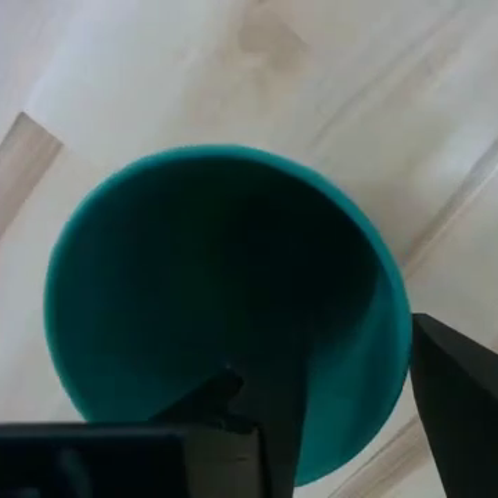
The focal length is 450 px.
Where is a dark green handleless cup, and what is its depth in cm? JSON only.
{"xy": [228, 299], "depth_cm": 16.7}
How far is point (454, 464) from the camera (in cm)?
8.0
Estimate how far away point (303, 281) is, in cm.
19.0
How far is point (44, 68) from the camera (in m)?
0.184
